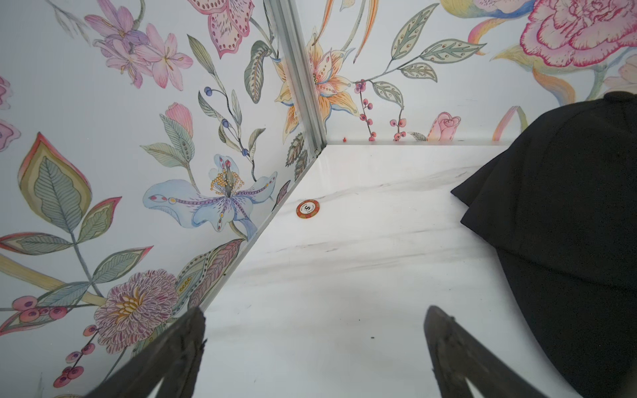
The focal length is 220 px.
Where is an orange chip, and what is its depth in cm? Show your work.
Pixel: (308, 209)
Edge pixels: (296, 214), (318, 203)
Size in the image = √((318 − 296)² + (214 − 203)²) = 25 px
True size ≈ 4.0 cm
Depth = focal length × true size / size in the image = 220 × 4.0 / 25 = 35.2 cm
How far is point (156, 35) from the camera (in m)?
0.263
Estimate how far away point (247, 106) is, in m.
0.389
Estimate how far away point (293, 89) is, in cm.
49.0
